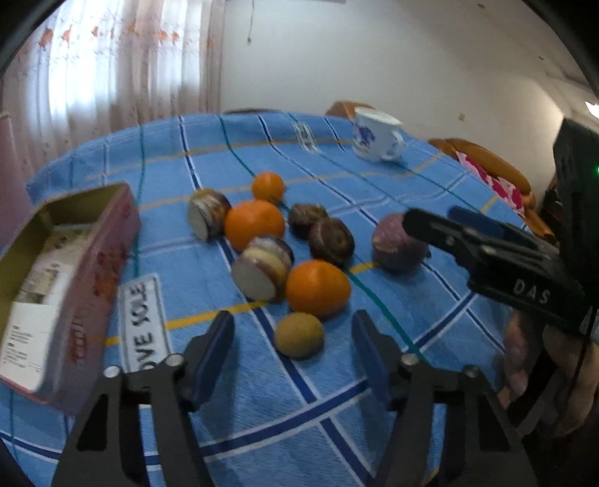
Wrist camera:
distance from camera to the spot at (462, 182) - 32.6 cm.
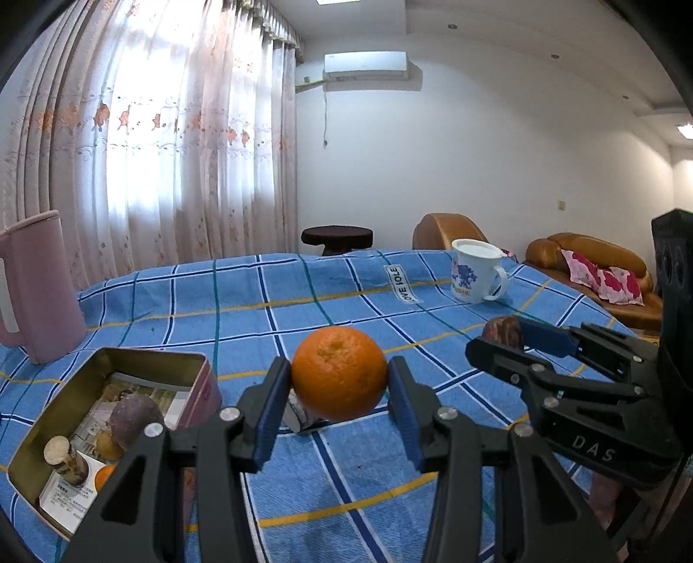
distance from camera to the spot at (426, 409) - 7.9 cm.
